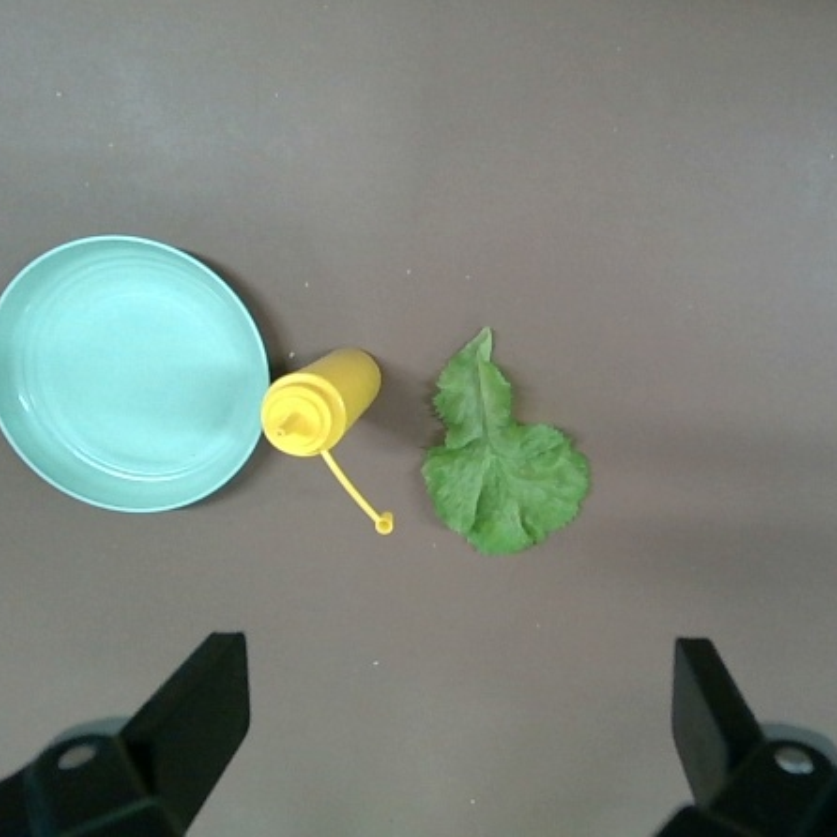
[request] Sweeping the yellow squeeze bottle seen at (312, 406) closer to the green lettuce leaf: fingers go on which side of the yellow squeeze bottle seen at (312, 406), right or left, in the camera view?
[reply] Left.
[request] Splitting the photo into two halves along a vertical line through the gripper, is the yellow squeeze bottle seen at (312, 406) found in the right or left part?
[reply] Left.
